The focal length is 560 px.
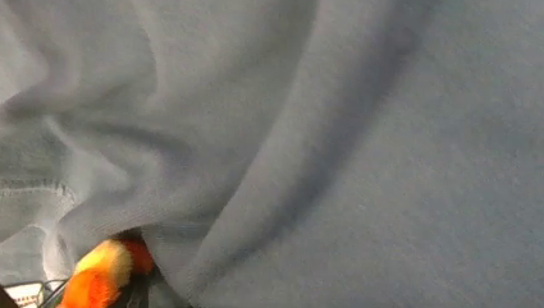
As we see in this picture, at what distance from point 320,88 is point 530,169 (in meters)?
0.031

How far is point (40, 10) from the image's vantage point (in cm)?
12.3

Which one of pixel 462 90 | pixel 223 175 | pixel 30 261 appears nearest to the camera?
pixel 462 90

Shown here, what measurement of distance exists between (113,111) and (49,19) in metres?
0.027

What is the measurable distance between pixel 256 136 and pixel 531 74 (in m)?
0.044

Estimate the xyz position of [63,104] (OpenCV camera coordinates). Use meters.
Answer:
(-0.050, -0.012, 0.127)

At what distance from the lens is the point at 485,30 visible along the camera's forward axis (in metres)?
0.081

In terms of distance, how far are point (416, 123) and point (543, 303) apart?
3.2 centimetres

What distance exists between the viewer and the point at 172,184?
0.113 m

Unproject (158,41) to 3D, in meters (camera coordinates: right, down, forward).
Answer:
(-0.022, -0.022, 0.106)

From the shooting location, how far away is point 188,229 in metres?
0.115

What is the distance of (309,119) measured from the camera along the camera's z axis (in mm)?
92

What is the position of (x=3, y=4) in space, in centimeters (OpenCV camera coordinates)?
(-6.8, -3.8, 13.1)

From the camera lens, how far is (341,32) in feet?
0.283

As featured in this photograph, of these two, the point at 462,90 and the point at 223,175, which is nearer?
the point at 462,90

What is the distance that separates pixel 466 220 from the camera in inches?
3.53

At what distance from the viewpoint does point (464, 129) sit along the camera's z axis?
87 millimetres

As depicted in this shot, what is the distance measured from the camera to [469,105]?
0.085 metres

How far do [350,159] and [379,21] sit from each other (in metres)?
0.022

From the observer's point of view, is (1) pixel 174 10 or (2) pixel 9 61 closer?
(1) pixel 174 10

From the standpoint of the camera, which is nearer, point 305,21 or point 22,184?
point 305,21

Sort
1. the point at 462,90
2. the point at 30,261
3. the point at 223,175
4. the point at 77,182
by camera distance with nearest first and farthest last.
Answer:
the point at 462,90, the point at 223,175, the point at 77,182, the point at 30,261

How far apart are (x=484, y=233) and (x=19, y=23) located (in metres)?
0.111
